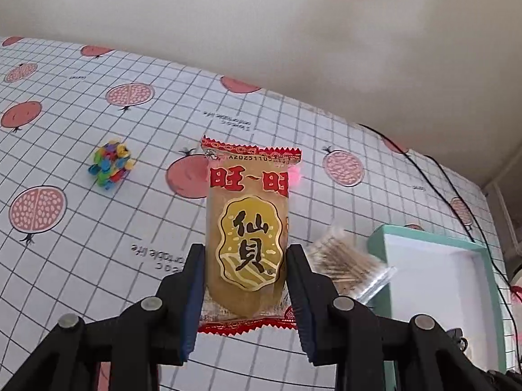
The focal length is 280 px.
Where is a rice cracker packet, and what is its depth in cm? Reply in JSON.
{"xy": [246, 241], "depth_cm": 11.3}
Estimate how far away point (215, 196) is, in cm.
12.2
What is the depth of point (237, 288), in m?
0.105
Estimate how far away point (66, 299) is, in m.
0.189
